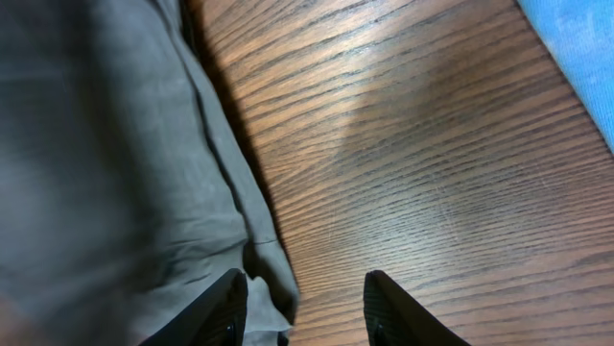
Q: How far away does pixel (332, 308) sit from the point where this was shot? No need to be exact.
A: 9 in.
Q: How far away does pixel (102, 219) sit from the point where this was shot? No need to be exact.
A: 9 in.
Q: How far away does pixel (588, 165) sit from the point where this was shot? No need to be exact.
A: 5 in.
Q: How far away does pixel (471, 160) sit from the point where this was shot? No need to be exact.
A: 6 in.
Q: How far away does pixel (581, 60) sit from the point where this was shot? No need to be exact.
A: 5 in.
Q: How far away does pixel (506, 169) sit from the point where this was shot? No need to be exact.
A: 6 in.
